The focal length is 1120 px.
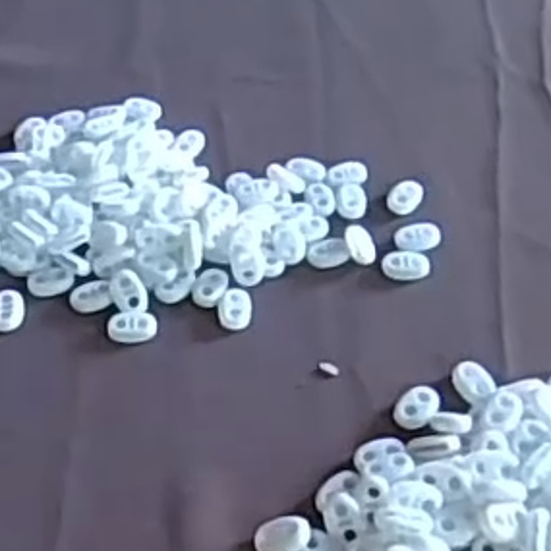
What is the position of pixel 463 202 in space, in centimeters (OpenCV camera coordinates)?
(9.9, -3.9, 60.0)

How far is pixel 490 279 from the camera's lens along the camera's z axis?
565mm

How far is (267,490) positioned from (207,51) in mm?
316

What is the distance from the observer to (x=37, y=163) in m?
0.593

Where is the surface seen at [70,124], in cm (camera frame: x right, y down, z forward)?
(-11.6, -8.5, 62.9)

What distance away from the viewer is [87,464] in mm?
487

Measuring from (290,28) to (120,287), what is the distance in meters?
0.247

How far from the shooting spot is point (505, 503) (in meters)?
0.461

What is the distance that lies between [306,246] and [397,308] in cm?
5.6

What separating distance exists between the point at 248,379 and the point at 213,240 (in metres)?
0.078

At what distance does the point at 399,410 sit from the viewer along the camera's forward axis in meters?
0.506

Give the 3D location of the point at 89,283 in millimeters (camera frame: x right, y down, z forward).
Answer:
(-91, 4, 548)

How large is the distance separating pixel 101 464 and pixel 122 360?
0.055m

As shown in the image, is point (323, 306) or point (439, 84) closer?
point (323, 306)

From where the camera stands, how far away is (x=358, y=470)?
478 mm

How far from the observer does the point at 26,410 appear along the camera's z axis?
0.505 metres

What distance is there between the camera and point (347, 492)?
0.464 m

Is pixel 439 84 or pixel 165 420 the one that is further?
pixel 439 84

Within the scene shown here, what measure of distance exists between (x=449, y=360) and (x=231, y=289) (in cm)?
10.9

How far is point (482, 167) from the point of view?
622 mm
